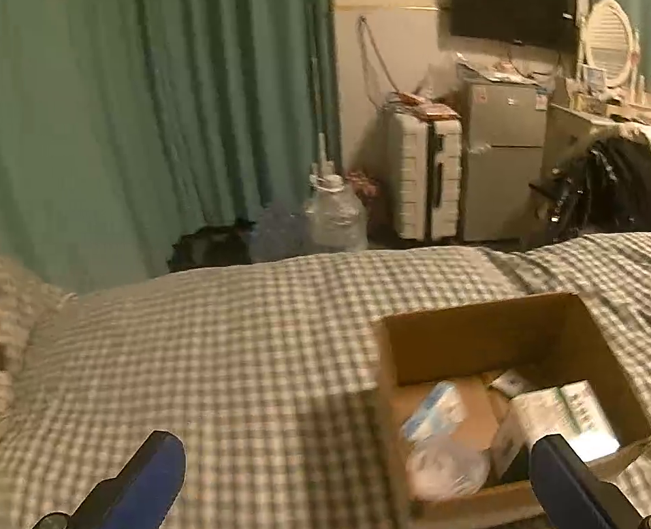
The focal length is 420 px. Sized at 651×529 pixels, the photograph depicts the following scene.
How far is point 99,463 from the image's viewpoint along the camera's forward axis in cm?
38.1

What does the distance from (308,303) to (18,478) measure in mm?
441

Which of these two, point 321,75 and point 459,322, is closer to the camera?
point 459,322

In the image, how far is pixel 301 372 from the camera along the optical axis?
47.9cm

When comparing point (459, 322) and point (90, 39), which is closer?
point (459, 322)

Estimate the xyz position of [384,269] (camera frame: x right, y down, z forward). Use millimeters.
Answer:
(89, 7, 631)

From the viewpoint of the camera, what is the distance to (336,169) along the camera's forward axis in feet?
7.257

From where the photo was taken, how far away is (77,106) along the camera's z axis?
1.144 m

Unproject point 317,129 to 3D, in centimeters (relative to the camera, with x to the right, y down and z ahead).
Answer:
(-4.8, -71.6, 213.9)

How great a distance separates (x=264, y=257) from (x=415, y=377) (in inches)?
57.63

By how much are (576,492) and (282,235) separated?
5.727 feet

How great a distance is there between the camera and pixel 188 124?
2030mm

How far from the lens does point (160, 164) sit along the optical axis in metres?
1.984

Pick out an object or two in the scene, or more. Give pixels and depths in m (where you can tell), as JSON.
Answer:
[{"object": "clear round tub", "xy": [445, 471]}, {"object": "green-and-white carton", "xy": [564, 420], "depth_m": 0.287}, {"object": "checked bed", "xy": [250, 369], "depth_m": 0.489}, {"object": "tissue pack", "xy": [431, 413], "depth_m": 0.355}, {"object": "cardboard box", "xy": [517, 414], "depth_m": 0.302}]

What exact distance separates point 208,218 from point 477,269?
1.926 m

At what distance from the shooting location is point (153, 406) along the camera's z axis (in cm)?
45.3

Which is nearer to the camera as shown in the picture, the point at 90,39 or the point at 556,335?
the point at 556,335

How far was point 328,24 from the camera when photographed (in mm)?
1826
